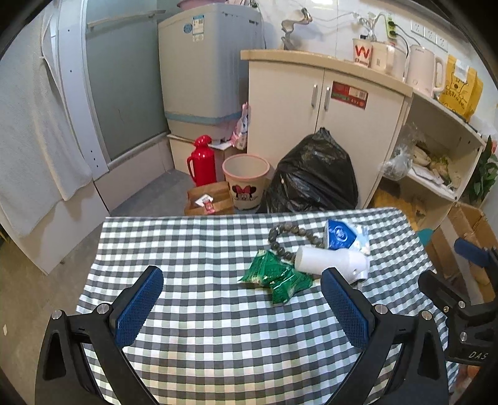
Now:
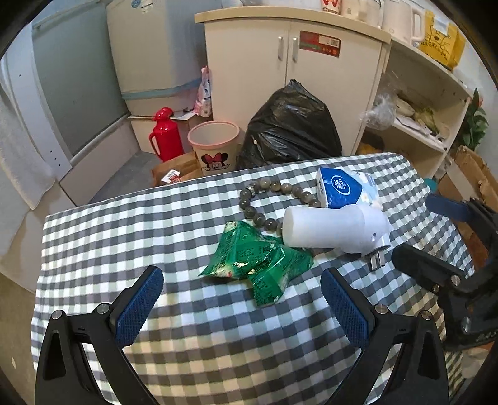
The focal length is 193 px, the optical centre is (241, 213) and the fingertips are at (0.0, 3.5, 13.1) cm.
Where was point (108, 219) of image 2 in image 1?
[169, 232]
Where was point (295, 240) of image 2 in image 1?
[302, 267]
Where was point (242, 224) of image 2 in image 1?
[269, 252]
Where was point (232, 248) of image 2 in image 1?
[262, 267]
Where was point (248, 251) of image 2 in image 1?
[272, 269]
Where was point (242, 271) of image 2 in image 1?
[267, 281]
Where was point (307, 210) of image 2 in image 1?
[312, 249]
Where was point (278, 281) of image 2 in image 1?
[287, 290]
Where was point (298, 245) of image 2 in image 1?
[303, 270]
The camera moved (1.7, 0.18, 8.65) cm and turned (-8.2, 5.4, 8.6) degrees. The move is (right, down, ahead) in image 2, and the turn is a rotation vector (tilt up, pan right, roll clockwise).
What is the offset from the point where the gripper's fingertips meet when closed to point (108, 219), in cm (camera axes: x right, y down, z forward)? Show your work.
Match in image 1: (169, 232)
Lens distortion: too large to triangulate
Depth by eye ~ 17.3 cm
Right of the camera ~ -14.6 cm
Down from the camera ~ 0.6 cm
Offset = (right, down, depth) - fingertips = (-14.6, 0.6, 17.3) - (0.0, 3.5, 13.1) = (-14.6, -2.9, 4.2) cm
Would closing now pinch that exact spot? no
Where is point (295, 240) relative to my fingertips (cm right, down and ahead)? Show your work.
Match in image 1: (302, 267)
Lens distortion: too large to triangulate
Depth by eye ~ 13.5 cm
Right of the camera = (x - centre x) * depth / focal length = (295 - 241) * 13.5 / 193 = 3.8 cm
Down from the camera = (y - centre y) * depth / focal length = (240 - 213) * 13.5 / 193 = 1.9 cm
Offset = (right, down, depth) - fingertips = (3.8, 1.9, 13.5) - (0.0, 3.5, 13.1) = (3.8, -1.6, 0.4) cm
Would closing now pinch that exact spot? maybe
